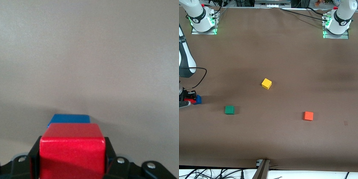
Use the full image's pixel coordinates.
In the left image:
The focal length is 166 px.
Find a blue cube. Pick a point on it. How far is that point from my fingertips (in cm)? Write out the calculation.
Where the fingertips would meet: pixel (75, 145), depth ≈ 16.4 cm
Blue cube: pixel (68, 118), depth ≈ 21.2 cm
Ahead = object depth - fingertip depth = 21.2 - 16.4 = 4.8 cm
Right of the fingertips ≈ -1.2 cm
Down from the fingertips ≈ -1.8 cm
Distance = √(ahead² + right² + down²) = √(4.8² + (-1.2)² + (-1.8)²) = 5.3 cm
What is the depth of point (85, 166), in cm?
12.9
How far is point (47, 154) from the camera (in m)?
0.125
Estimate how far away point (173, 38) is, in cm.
22.4
